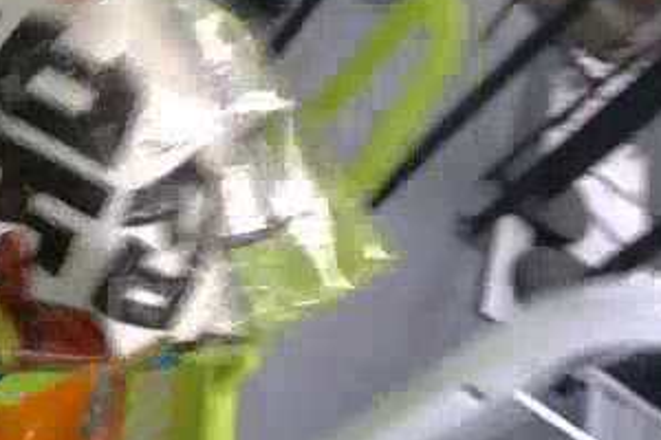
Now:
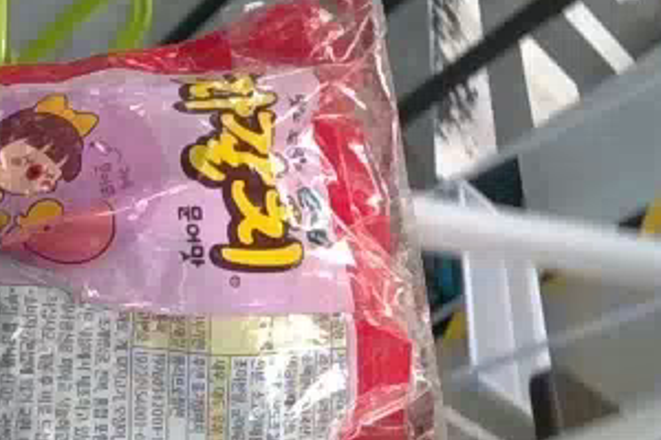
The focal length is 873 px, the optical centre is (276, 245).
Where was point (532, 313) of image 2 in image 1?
out of view
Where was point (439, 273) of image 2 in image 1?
out of view
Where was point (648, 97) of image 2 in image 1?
out of view
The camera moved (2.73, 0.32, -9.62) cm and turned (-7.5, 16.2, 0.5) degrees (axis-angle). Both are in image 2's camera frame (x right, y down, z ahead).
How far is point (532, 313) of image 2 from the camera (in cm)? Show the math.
Same point in image 1: out of view, so can't triangulate
Depth ≈ 188.6 cm
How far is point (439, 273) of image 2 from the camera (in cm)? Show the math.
Same point in image 1: out of view, so can't triangulate
Depth ≈ 241.9 cm
